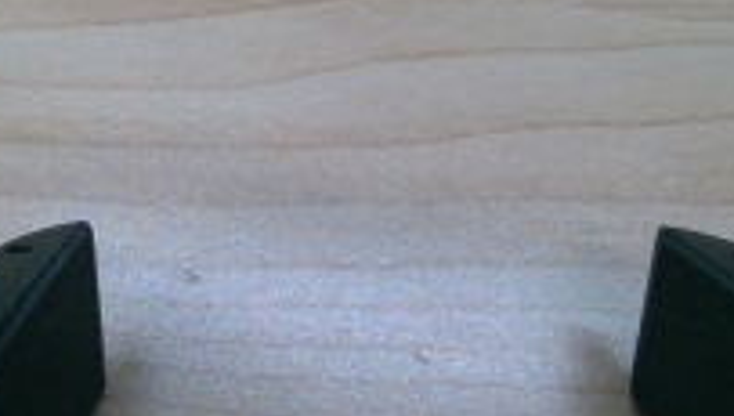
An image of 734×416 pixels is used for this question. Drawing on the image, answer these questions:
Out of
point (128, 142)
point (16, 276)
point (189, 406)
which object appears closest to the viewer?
point (16, 276)

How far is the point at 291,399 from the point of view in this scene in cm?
9.9

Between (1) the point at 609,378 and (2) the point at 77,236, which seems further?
(1) the point at 609,378

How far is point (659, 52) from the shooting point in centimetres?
13.4

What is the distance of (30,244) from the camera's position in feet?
0.253

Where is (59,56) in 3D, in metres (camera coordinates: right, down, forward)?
(-0.051, -0.025, 0.127)

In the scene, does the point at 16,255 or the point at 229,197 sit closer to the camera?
the point at 16,255

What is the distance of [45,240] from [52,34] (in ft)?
0.209

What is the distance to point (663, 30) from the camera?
13.7 cm

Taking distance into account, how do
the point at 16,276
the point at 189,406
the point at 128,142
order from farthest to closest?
the point at 128,142 > the point at 189,406 > the point at 16,276

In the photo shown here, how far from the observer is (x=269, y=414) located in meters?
0.098

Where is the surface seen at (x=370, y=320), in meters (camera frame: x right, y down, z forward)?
(0.000, 0.015, 0.106)

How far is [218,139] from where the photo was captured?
0.393 ft

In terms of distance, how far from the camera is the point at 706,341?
0.267 ft

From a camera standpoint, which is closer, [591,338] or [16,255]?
[16,255]

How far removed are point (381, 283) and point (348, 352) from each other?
0.011 m

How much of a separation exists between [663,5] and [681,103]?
0.069ft

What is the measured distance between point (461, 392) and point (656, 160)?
49 millimetres

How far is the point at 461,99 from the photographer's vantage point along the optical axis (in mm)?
127

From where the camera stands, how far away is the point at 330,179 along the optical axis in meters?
0.117

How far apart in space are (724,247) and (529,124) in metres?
0.043

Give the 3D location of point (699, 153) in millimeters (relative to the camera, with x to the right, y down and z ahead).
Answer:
(50, -8, 124)

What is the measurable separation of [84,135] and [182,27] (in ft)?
0.086
